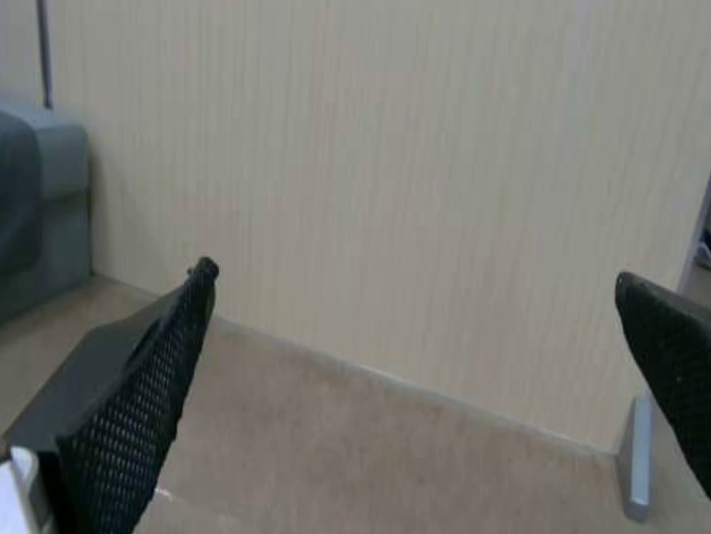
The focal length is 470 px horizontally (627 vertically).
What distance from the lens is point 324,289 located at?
1.027 metres

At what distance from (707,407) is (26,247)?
1118mm

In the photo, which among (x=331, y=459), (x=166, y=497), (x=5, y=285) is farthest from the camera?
(x=5, y=285)

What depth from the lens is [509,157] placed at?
86.7cm

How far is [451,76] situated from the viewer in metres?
0.869

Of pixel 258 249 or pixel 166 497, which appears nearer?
pixel 166 497

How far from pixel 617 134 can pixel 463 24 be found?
1.006 feet

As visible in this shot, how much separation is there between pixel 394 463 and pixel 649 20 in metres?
0.702

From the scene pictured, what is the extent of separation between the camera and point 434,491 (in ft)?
2.555

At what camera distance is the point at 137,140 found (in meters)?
1.085

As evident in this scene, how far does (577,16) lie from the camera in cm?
79.2

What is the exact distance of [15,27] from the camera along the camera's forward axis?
1.109m

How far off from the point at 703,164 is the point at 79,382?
0.954m

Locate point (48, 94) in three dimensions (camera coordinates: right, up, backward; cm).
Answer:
(-69.3, 29.3, -112.7)

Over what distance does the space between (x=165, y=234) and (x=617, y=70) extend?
95.8 cm

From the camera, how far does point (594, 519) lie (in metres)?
0.771

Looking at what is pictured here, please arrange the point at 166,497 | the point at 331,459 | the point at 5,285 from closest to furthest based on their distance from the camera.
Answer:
the point at 166,497
the point at 331,459
the point at 5,285

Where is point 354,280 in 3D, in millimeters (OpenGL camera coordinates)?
(0, -23, -1003)

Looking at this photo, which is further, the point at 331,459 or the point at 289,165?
the point at 289,165

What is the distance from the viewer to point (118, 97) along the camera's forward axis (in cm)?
107.6

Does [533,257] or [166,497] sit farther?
[533,257]

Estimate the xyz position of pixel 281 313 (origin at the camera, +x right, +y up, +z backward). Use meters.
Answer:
(-0.163, -0.079, -1.070)

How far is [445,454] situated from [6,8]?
3.882ft
